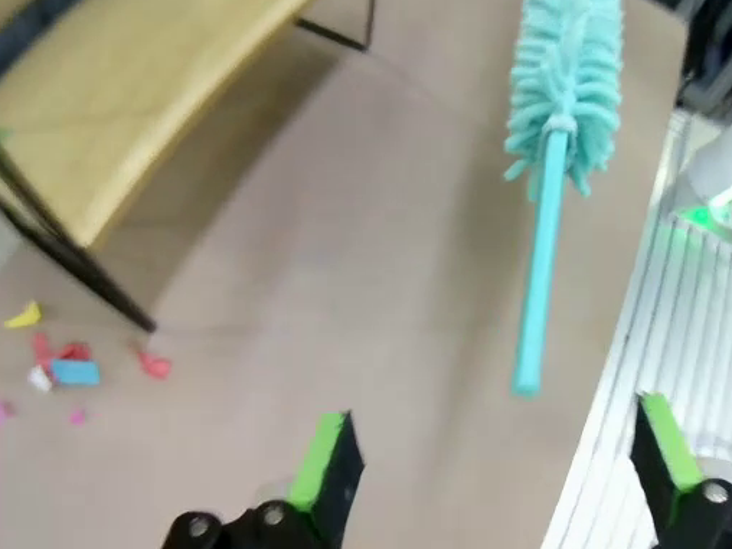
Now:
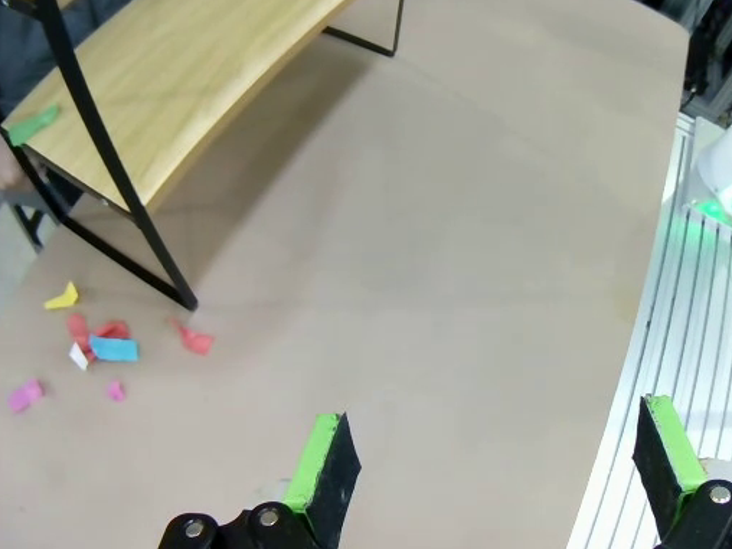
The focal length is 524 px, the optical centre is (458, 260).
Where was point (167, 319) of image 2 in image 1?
[127, 341]
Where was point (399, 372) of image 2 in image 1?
[359, 403]
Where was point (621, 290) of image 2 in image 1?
[597, 315]
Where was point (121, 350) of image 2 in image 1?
[83, 373]
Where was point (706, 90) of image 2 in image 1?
[703, 76]
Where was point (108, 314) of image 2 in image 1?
[69, 336]
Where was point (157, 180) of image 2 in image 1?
[99, 218]
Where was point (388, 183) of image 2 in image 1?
[354, 197]
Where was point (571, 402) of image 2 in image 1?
[537, 436]
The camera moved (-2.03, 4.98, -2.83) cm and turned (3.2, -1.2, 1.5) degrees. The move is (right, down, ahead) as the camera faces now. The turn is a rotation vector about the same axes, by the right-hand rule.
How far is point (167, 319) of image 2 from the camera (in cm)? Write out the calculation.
Same point in image 1: (127, 341)
Lens distortion: too large to triangulate
Estimated depth: about 43.3 cm
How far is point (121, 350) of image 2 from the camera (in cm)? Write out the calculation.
Same point in image 1: (83, 373)
Lens distortion: too large to triangulate
Estimated depth: about 40.5 cm
